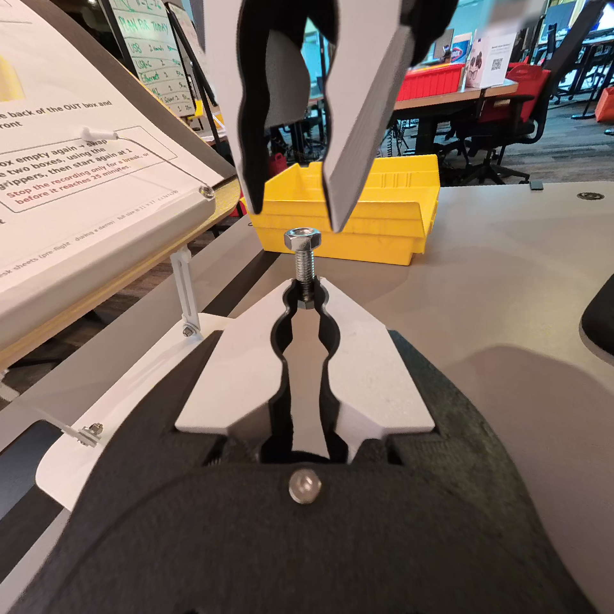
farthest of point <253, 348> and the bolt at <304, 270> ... The bolt at <304, 270>.
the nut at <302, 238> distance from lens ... 4.9 in.
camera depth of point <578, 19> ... 60.7 in.
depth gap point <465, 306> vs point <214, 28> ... 8.4 in.
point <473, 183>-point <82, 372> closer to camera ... Point <82, 372>.
